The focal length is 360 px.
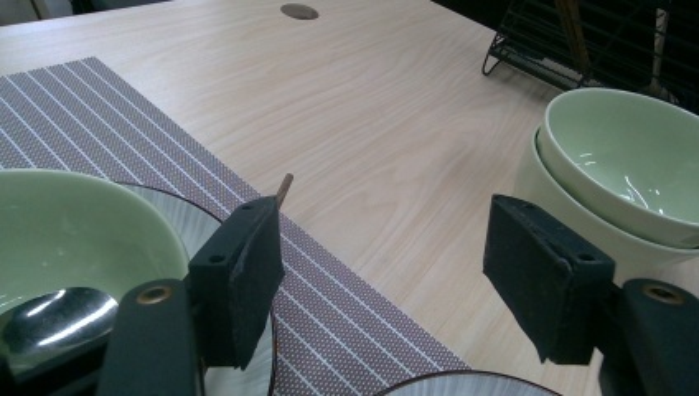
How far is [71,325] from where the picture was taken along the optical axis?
0.463 ft

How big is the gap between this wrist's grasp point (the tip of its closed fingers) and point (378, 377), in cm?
10.5

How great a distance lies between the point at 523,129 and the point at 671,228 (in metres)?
0.211

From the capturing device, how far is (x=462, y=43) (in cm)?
49.6

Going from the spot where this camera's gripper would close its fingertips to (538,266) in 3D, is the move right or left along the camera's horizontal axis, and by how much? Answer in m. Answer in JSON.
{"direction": "right", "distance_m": 0.032}

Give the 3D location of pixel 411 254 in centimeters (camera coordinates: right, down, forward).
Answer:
(4.0, 3.7, 23.4)

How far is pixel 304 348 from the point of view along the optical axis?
0.593ft

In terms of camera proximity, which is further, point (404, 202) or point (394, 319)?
point (404, 202)

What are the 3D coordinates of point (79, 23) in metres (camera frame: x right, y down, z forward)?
(-0.259, -0.167, 0.340)

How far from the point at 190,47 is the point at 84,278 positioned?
27.3 cm

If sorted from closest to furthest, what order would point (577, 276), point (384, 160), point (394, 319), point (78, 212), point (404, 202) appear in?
point (577, 276) < point (78, 212) < point (394, 319) < point (404, 202) < point (384, 160)

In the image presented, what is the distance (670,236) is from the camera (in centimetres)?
18.3

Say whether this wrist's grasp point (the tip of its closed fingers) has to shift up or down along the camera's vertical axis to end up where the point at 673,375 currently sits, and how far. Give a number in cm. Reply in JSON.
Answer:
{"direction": "down", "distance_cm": 1.6}

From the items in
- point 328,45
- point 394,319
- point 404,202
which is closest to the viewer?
point 394,319

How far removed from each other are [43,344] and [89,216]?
4.9 cm

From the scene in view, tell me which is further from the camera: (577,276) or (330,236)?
(330,236)

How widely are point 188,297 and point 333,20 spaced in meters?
0.468

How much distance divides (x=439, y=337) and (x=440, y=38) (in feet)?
1.394

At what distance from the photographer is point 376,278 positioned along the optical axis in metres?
0.217

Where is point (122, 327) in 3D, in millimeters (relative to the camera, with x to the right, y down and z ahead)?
(-36, 21, 56)

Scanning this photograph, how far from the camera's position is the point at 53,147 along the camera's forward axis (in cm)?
23.5

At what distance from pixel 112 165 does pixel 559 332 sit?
26.2 centimetres

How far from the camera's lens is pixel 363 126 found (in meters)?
0.318

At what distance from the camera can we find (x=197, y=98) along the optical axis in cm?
30.0

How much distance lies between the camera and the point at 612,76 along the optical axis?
1.294ft

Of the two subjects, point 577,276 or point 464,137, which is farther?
point 464,137

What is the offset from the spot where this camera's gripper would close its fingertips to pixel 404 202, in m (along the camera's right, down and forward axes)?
(0.031, -0.004, 0.151)
